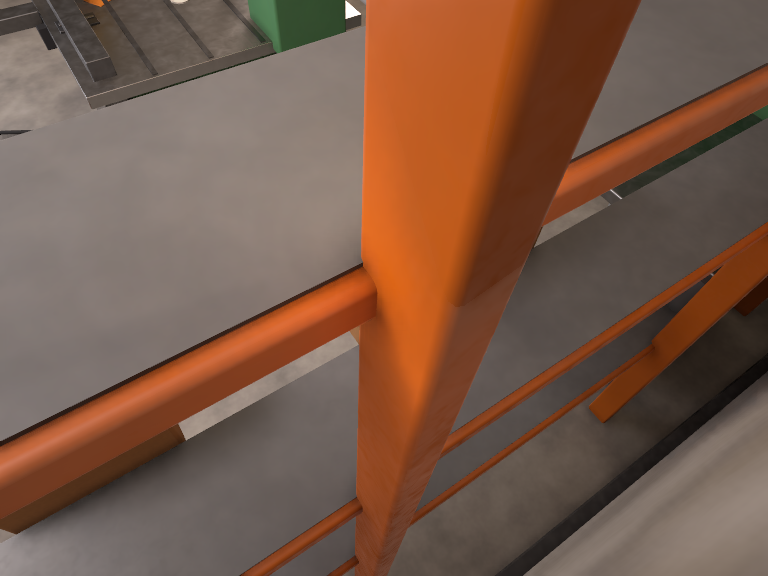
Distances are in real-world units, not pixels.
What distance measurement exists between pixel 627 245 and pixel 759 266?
0.490 m

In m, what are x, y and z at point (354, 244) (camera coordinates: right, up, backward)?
(-0.022, 0.032, -0.393)

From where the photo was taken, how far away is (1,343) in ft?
1.097

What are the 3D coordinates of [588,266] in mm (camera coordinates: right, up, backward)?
(492, 52, -1284)

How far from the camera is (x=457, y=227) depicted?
25.1 centimetres

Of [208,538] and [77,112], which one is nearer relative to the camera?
[208,538]

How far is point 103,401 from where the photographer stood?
322 mm

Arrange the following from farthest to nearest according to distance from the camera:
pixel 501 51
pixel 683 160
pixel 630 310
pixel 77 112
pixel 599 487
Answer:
pixel 77 112, pixel 599 487, pixel 683 160, pixel 630 310, pixel 501 51

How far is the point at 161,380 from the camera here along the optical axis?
33.1 cm

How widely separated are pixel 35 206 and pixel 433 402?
33.6 cm

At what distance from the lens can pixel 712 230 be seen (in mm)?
1370

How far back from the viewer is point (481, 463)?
1704 mm

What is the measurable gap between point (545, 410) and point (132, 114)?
5.436 feet

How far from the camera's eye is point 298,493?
0.959 meters

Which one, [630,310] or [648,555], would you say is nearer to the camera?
[648,555]

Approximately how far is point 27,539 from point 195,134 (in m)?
0.835

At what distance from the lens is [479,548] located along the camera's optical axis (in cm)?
216.4

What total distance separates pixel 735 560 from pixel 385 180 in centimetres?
53.9

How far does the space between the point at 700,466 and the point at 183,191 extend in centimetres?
135.3

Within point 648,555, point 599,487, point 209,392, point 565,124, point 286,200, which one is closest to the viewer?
point 565,124

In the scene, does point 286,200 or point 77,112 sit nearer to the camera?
point 286,200

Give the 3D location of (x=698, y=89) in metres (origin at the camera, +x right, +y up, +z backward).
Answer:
(0.308, 0.194, -0.523)

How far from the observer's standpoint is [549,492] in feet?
7.553
